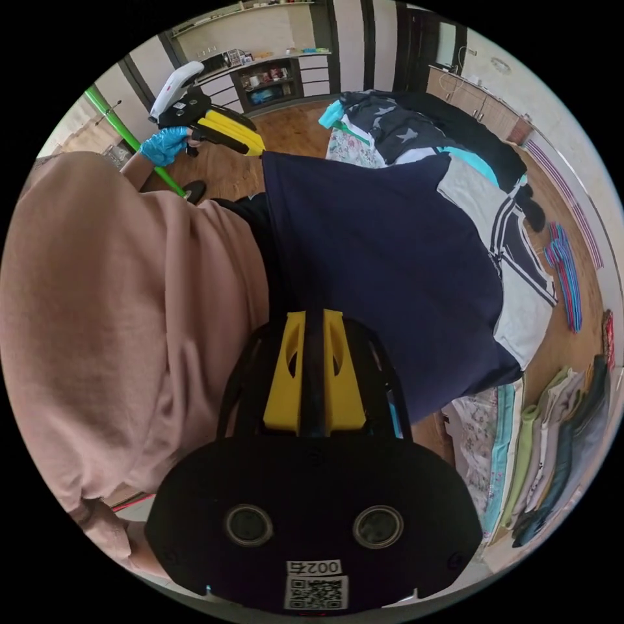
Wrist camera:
How far off is point (262,199) from point (199,197)?
Options: 388.5 cm | 1280.3 cm | 214.0 cm | 705.3 cm
Answer: 214.0 cm
I need the depth offset of point (199,197) relative to point (403,254), please.
Options: 85.9 cm | 129.0 cm | 57.1 cm
Answer: 129.0 cm
Estimate the camera's range to point (404,246).
Options: 37.3 cm | 100.8 cm | 61.3 cm | 165.7 cm
Answer: 37.3 cm
